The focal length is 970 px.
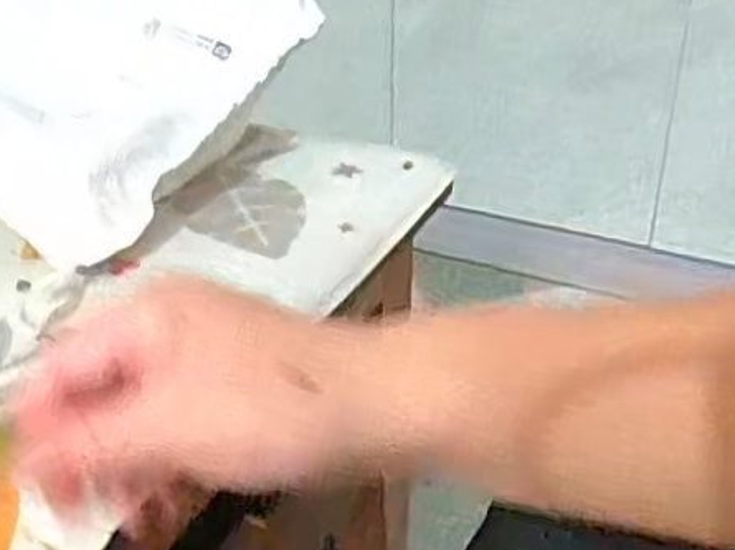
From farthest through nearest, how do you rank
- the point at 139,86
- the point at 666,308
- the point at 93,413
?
the point at 139,86 > the point at 666,308 > the point at 93,413

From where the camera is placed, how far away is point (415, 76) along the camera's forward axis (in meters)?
1.31

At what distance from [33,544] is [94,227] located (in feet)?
0.64

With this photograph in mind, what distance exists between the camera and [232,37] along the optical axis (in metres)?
0.64

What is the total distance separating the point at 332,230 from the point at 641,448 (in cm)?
24.1

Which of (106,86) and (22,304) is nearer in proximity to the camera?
(22,304)

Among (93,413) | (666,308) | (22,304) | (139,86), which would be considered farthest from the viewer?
(139,86)

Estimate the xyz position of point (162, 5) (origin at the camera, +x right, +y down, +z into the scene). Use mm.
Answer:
(-140, -184, 655)

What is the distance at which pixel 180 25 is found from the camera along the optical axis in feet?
2.12

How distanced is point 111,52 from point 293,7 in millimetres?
129

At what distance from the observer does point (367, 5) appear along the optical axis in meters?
1.20

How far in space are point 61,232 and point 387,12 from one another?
0.82 m

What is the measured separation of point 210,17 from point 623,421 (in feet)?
1.44

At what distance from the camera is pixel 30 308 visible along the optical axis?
452 millimetres

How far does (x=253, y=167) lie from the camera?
58.2 cm

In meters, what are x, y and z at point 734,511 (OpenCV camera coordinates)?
(0.119, 0.077, 0.325)

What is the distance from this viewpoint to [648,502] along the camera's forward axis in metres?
0.32

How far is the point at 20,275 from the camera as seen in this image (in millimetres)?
475

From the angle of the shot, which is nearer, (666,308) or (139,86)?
(666,308)

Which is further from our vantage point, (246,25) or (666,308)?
(246,25)

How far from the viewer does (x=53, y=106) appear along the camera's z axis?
61.8cm

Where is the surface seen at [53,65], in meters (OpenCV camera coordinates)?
(-0.217, -0.145, 0.657)

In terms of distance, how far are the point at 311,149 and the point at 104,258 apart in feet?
0.59
